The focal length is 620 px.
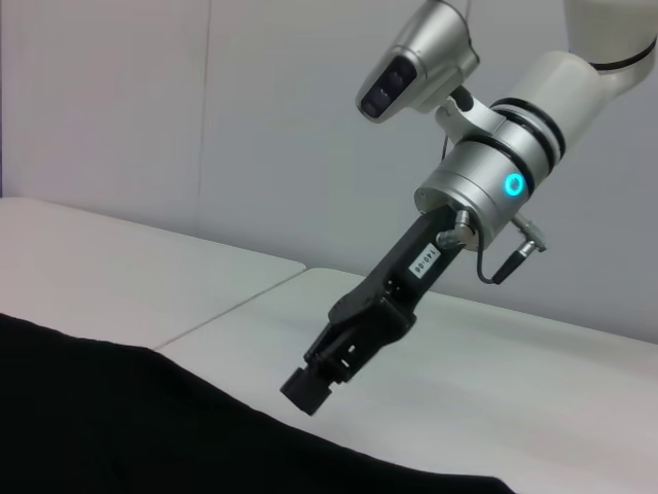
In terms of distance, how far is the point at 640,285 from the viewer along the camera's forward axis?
0.810 m

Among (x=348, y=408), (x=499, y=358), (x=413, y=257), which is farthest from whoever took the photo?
(x=499, y=358)

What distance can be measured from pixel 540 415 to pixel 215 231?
1.991 feet

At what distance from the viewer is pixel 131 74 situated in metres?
1.001

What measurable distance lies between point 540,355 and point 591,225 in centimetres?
21.5

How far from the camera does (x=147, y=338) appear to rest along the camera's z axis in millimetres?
623

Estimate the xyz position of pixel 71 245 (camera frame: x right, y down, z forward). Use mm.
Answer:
(-349, -7, 880)

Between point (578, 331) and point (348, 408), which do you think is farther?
point (578, 331)

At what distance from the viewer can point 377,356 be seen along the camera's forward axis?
647 mm

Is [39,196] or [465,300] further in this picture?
[39,196]

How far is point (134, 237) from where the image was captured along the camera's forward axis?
96.1 cm

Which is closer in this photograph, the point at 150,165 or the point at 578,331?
the point at 578,331

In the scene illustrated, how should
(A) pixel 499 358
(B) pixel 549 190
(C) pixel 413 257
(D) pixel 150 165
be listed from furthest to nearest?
(D) pixel 150 165 → (B) pixel 549 190 → (A) pixel 499 358 → (C) pixel 413 257

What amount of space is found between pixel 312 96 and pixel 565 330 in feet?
1.555

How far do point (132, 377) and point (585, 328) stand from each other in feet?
1.880

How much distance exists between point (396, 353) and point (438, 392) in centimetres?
8.6

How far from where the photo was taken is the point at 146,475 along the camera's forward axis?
1.346ft

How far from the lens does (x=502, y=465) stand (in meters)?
0.480

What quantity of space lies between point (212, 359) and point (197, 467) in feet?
0.587

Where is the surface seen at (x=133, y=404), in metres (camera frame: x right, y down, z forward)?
(-0.146, 0.119, 0.487)

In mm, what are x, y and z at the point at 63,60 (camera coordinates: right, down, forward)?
(-420, -310, 1029)

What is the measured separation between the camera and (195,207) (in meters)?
1.017

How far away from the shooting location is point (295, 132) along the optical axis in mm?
936
